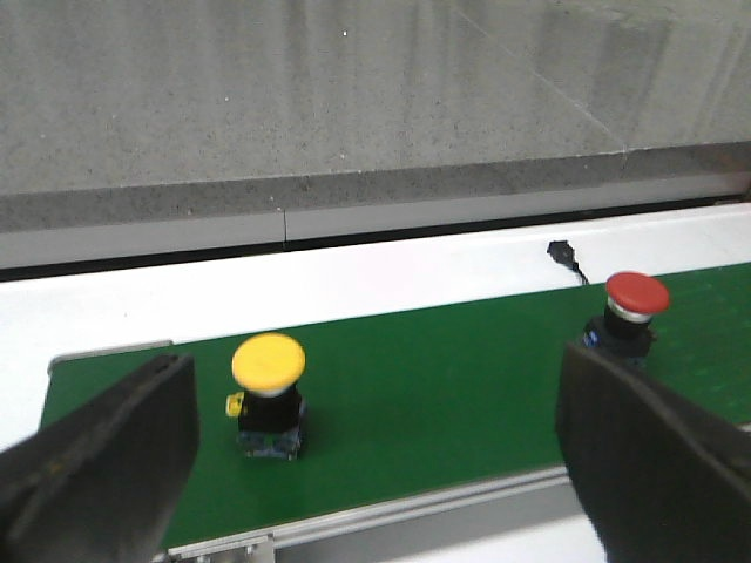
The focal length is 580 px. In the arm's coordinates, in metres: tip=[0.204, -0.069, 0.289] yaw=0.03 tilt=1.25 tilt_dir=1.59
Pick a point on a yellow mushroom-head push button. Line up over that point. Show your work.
Yellow mushroom-head push button: at (268, 392)
Going straight down, the gripper lands: below the image
Offset right in the image ≈ -0.048 m
Offset up in the image ≈ 0.134 m
Image right, in the arm's axes = (cos(yaw), sin(yaw)) = (cos(0.03), sin(0.03)) = (1.000, 0.030)
Image up, in the arm's axes = (-sin(yaw), cos(yaw)) = (-0.030, 1.000)
Move = offset right × image right + offset up × image up = -0.048 × (1.000, 0.030) + 0.134 × (-0.030, 1.000) = (-0.052, 0.133) m
Target = tip + move = (0.204, -0.069) + (-0.052, 0.133) = (0.152, 0.064) m
Length of the move = √((-0.052)² + 0.133²) = 0.143 m
Lined up before the move (within 0.02 m)? 0.143 ≥ 0.02, so no
